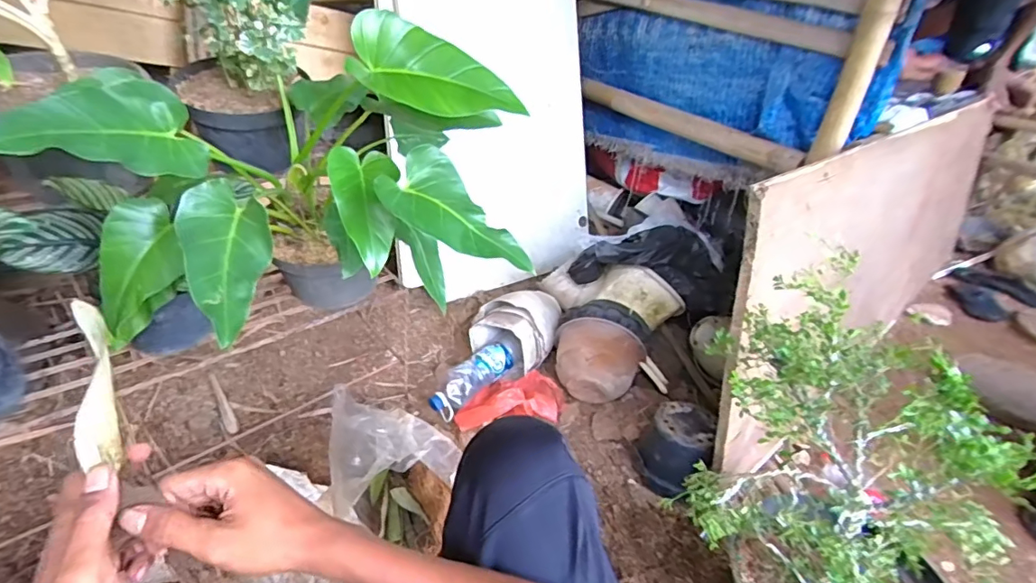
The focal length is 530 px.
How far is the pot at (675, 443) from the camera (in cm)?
104.9
